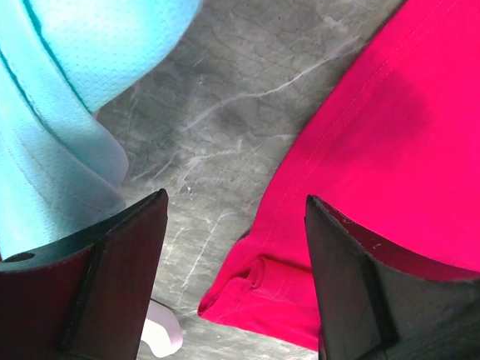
> If I wanted my jaws lined up with the red cloth near (408,149), how far would I slide sideways?
right by 10.1 cm
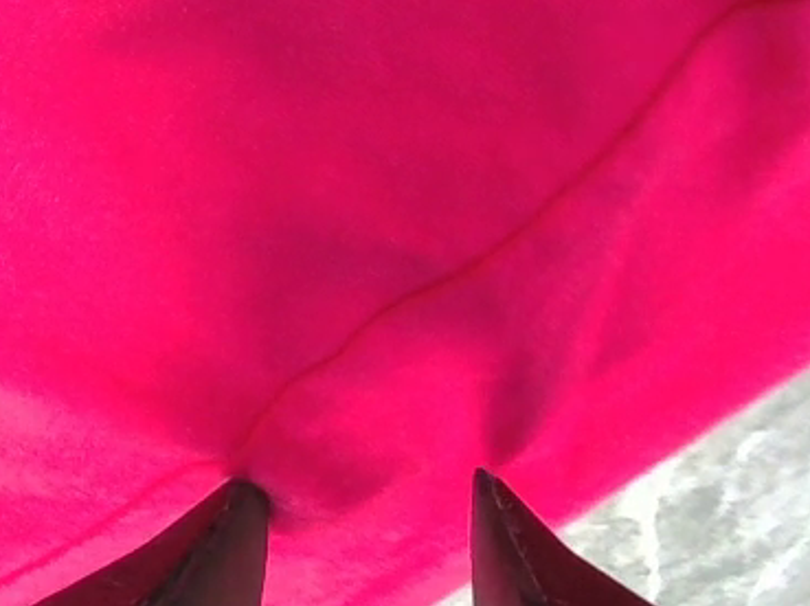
> If I wanted my jaws lined up with the red cloth near (108,192), how far would I slide sideways?
left by 3.3 cm
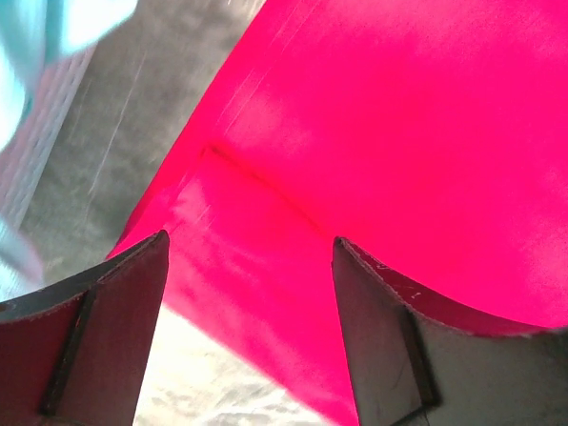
> If I wanted my jaws lined up with the red cloth near (387,109), how far would I slide sideways?
right by 6.5 cm
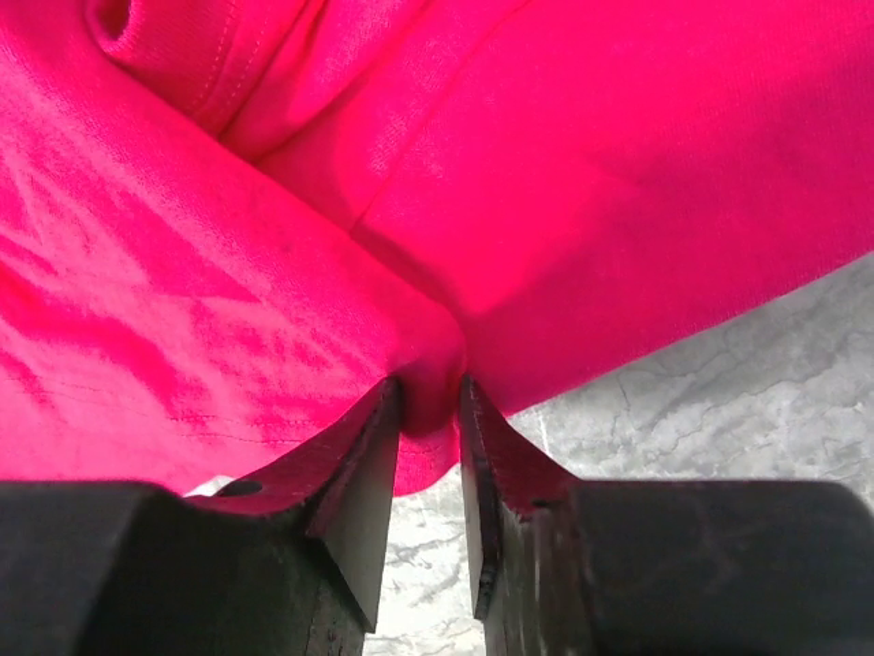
> If I wanted my jaws lined up with the cloth near (275,204), how far would I slide sideways?
left by 3.7 cm
